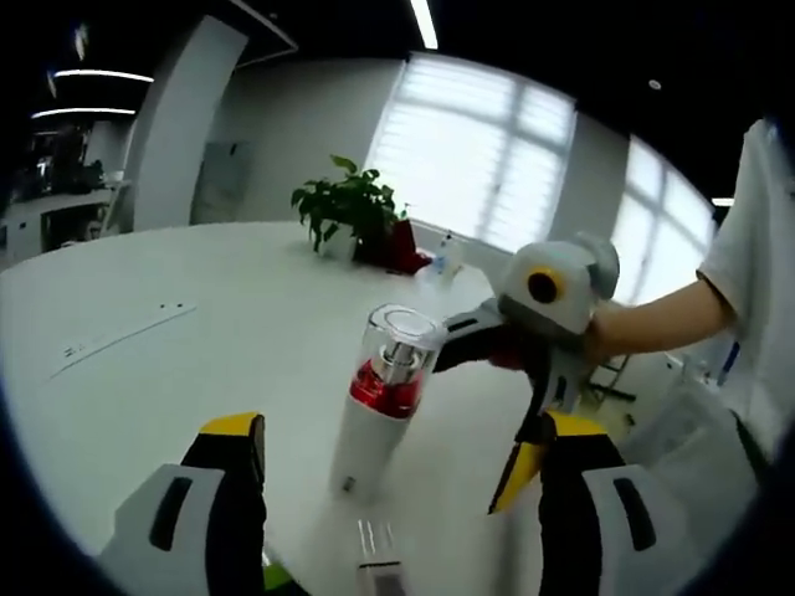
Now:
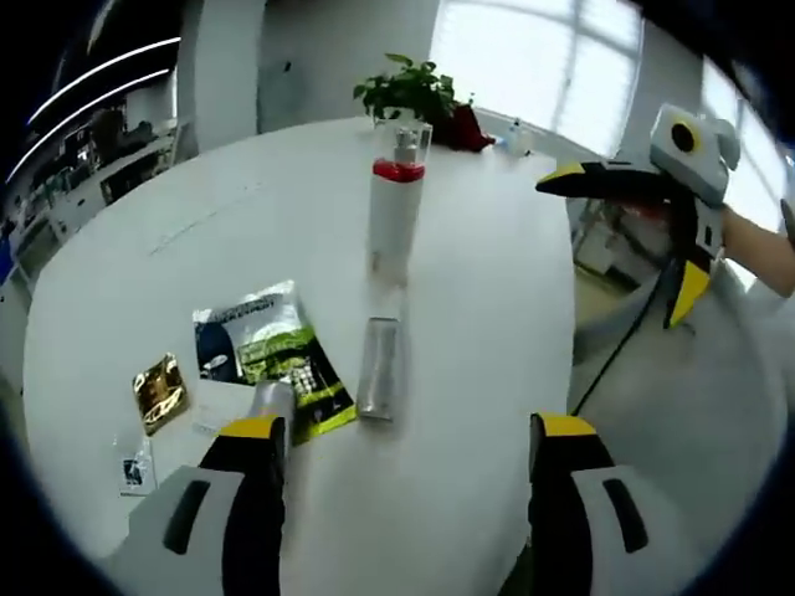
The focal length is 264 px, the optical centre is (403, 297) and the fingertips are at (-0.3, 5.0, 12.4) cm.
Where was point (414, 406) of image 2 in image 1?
out of view
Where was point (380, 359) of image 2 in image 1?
out of view
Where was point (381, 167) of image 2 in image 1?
[363, 389]
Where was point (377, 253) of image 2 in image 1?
[351, 478]
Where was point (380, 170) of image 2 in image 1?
[362, 395]
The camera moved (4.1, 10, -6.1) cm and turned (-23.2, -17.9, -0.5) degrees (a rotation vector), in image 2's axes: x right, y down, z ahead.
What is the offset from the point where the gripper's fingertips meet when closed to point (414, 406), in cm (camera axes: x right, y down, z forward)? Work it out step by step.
Match in image 1: out of view, so can't triangulate
Depth ≈ 19.3 cm
Right of the camera ≈ 0.9 cm
Down from the camera ≈ 8.5 cm
Offset = (right, down, depth) - fingertips = (0.9, 8.5, 19.3) - (-0.3, 5.0, 12.4) = (1.2, 3.5, 6.9) cm
Between the fingers? no
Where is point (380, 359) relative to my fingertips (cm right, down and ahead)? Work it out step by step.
Match in image 1: out of view, so can't triangulate
Depth ≈ 18.6 cm
Right of the camera = (x - centre x) · depth / focal length = (380 - 403) · 18.6 / 264 = -1.6 cm
Down from the camera = (y - centre y) · depth / focal length = (359 - 297) · 18.6 / 264 = 4.4 cm
Offset = (right, down, depth) - fingertips = (-1.6, 4.4, 18.6) - (-0.3, 5.0, 12.4) = (-1.3, -0.6, 6.2) cm
Between the fingers? no
